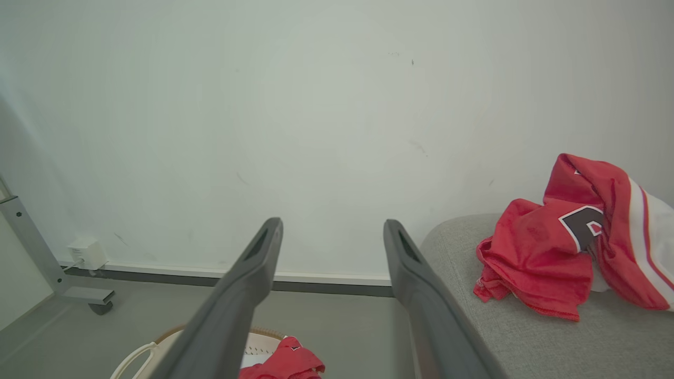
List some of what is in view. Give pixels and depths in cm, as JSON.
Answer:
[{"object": "sofa", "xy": [526, 336], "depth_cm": 24.0}]

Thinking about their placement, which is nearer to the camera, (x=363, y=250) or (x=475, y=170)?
(x=475, y=170)

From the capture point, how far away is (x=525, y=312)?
26.0 centimetres

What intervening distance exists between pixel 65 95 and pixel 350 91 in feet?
2.380

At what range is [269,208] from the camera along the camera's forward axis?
2.213 feet

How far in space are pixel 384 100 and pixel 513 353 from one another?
0.461 metres

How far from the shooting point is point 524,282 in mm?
262

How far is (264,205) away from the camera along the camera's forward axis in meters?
0.671

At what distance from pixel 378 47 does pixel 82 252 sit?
41.50 inches

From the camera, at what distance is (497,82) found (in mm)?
469

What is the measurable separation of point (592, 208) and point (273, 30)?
57.0 cm

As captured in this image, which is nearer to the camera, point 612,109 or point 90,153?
point 612,109

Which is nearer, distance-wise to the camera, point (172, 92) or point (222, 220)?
point (172, 92)

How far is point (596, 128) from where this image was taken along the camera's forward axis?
47.1 centimetres

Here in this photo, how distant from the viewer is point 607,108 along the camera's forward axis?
0.452 m

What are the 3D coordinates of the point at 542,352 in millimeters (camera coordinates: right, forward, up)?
(191, 223, -130)

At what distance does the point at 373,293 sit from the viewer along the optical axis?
74.5 cm

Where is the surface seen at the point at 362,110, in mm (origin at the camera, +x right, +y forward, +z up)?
(58, 531, 209)
